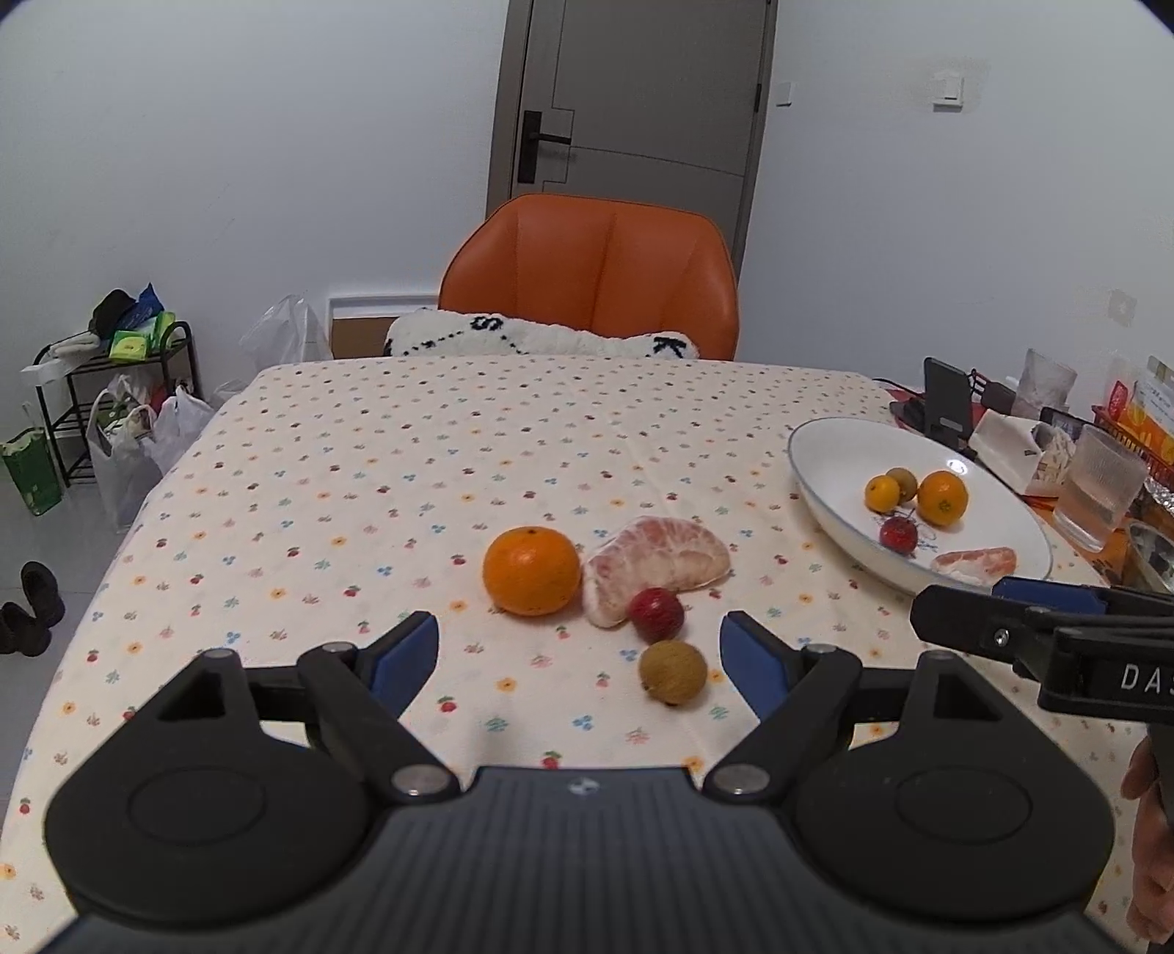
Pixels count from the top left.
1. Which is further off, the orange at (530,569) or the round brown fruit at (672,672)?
That would be the orange.
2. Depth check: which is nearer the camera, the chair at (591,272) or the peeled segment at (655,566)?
Should be the peeled segment.
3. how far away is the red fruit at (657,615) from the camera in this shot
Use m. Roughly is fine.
Depth: 0.23 m.
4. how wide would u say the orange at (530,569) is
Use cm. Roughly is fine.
The orange at (530,569): about 4 cm.
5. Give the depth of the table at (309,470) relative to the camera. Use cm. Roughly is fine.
32 cm.
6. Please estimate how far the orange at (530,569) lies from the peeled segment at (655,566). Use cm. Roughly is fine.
Close to 7 cm.
